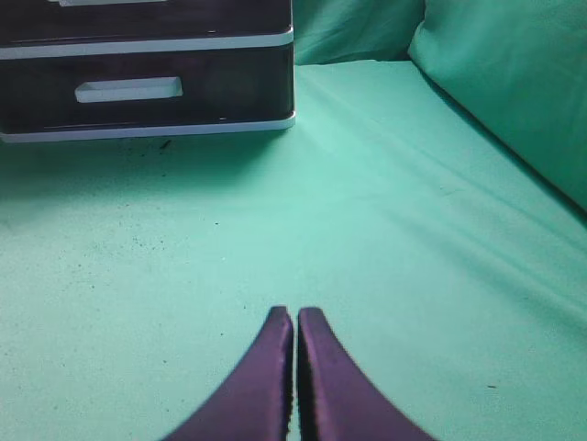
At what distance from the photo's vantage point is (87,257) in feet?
1.126

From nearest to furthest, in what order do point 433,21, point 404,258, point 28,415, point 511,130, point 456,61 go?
1. point 28,415
2. point 404,258
3. point 511,130
4. point 456,61
5. point 433,21

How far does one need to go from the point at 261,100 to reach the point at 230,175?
0.098 metres

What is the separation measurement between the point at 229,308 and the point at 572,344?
207mm

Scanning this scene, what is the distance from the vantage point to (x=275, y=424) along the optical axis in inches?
2.64

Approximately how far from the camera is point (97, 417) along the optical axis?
0.243m

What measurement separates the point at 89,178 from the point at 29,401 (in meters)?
0.228

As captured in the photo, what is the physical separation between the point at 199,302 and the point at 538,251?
0.789 feet

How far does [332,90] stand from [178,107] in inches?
7.69

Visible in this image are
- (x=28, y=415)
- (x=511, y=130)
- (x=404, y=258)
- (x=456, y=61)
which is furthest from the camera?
(x=456, y=61)

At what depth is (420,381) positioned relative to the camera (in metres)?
0.250

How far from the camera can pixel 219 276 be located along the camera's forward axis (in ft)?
1.050

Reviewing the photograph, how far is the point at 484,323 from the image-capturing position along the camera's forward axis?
27.7 cm

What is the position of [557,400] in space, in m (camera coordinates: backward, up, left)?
(-0.237, -0.103, -0.137)

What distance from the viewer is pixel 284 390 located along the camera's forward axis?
0.081m

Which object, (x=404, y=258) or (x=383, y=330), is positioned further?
(x=404, y=258)

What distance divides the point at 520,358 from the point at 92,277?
0.935ft

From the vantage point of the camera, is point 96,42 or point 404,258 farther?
point 96,42

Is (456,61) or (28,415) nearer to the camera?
(28,415)

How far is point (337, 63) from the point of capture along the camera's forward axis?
2.076 feet

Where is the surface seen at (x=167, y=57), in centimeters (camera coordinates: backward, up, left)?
(-44.4, 14.3, 12.6)

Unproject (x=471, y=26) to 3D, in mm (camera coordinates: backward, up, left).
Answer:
(-485, 189, -188)

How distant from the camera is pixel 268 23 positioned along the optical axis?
1.406 feet
